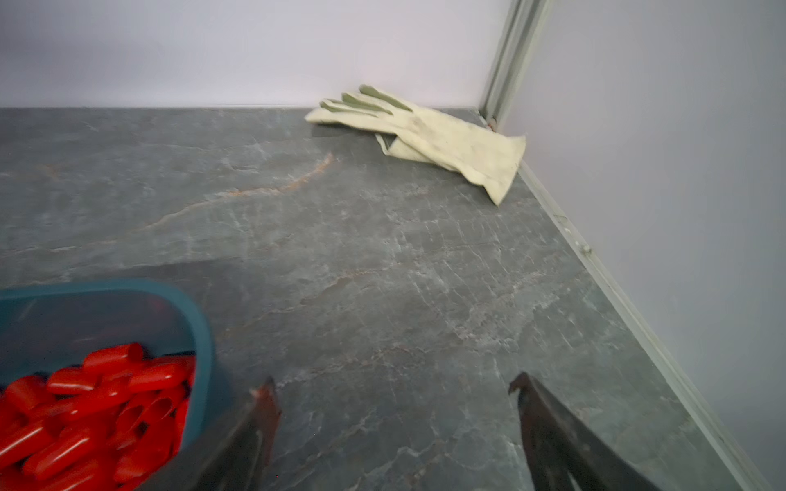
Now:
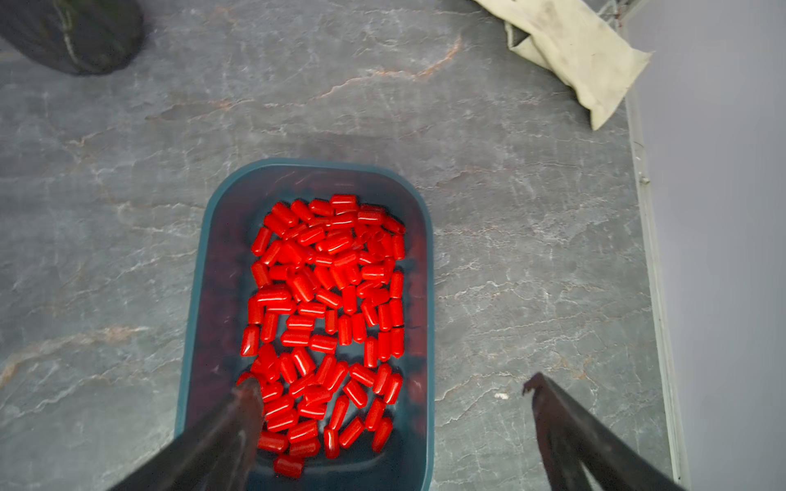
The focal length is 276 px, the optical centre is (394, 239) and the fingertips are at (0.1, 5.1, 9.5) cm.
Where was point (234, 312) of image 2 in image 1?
out of view
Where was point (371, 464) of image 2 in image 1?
out of view
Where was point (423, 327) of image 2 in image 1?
out of view
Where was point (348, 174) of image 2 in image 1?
[102, 306]
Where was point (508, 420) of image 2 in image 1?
out of view
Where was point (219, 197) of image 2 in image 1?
out of view
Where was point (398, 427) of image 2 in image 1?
out of view
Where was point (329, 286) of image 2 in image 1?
out of view
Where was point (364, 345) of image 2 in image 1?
out of view
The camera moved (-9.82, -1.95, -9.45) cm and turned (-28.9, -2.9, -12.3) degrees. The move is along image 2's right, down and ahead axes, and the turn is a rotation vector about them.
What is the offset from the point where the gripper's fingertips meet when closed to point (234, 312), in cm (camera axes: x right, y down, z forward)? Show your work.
Same point in image 1: out of view, so can't triangulate
Depth by eye ≈ 22.5 cm
Right of the camera ≈ -13.1 cm
Down from the camera ≈ 5.6 cm
From the fingertips = (right, down, depth) − fingertips = (-13.1, 5.6, 22.5) − (0.1, 5.1, 9.5) = (-13.2, 0.5, 13.0) cm
Would the fingertips close on that exact spot? no
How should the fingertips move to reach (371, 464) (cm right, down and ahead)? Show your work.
Same point in image 1: out of view, so can't triangulate
Depth by eye ≈ 22.9 cm
Right of the camera ≈ -1.9 cm
Down from the camera ≈ 17.5 cm
From the fingertips = (right, down, depth) − fingertips = (-1.9, 17.5, 22.9) − (0.1, 5.1, 9.5) = (-2.0, 12.4, 13.4) cm
Would the fingertips close on that exact spot? no
